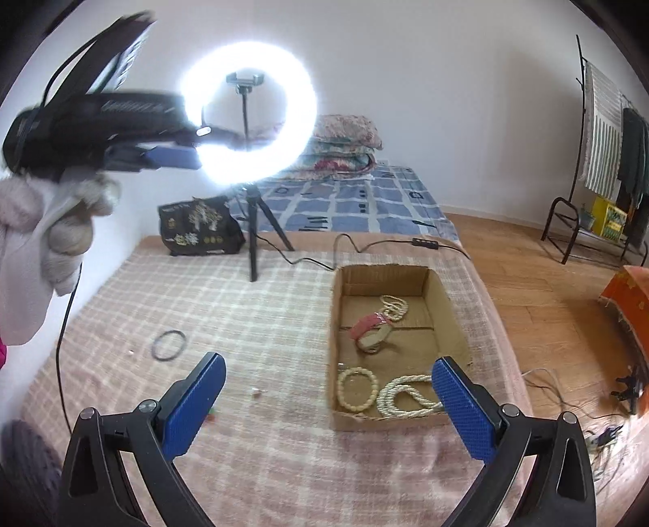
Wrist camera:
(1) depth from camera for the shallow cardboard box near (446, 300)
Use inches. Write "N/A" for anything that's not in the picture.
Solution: 13.7
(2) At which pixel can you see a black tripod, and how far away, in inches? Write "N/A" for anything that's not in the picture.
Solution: (254, 235), 19.7 in
